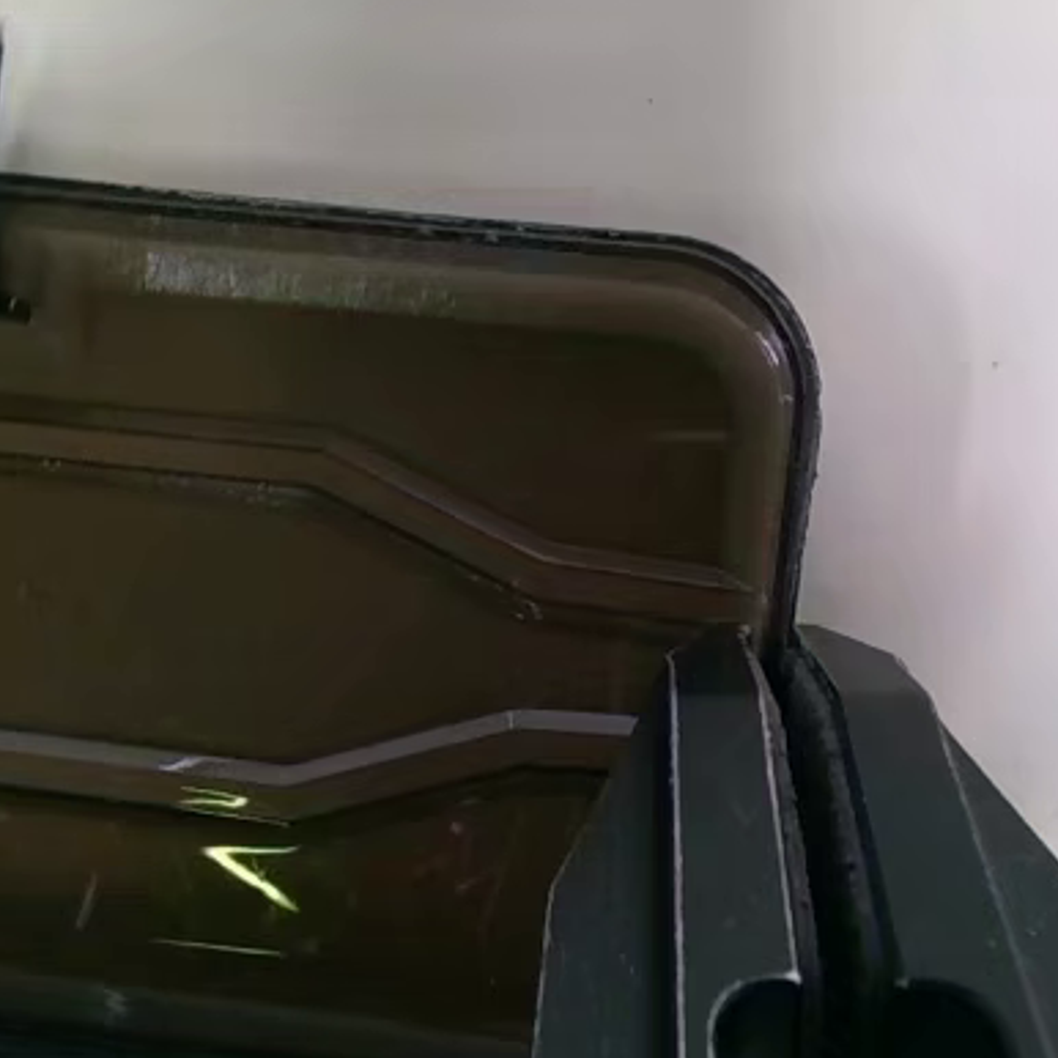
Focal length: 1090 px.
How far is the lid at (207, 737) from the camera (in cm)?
10.2
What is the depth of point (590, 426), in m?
0.10
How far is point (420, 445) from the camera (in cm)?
9.8
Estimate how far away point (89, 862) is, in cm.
10.6
